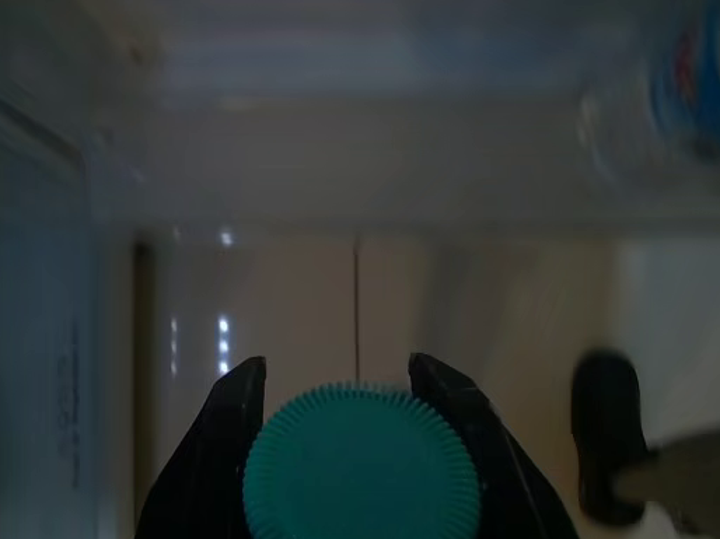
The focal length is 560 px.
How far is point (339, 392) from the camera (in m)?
0.08
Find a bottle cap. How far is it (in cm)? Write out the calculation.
Position in the image: (360, 508)
Edge pixels: (245, 509), (479, 509)
Apparent span = 479 - 245 = 234 px
Real span ≈ 2.8 cm
Distance from the camera = focal length · real span / apparent span = 560 · 2.8 / 234 = 6.7 cm
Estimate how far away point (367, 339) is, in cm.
59.4
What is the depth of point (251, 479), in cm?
6.9
